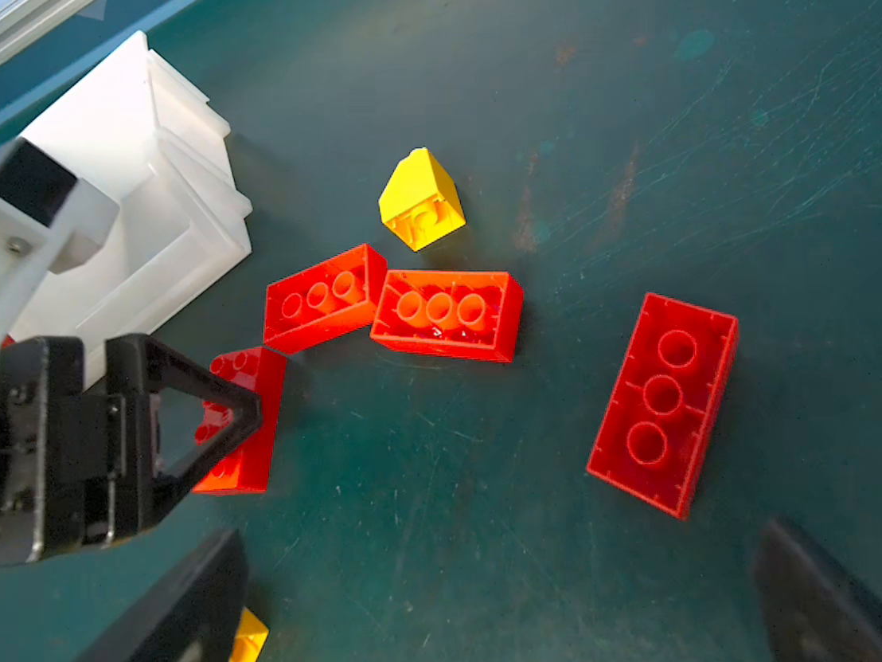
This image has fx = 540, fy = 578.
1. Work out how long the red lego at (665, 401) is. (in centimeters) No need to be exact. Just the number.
6
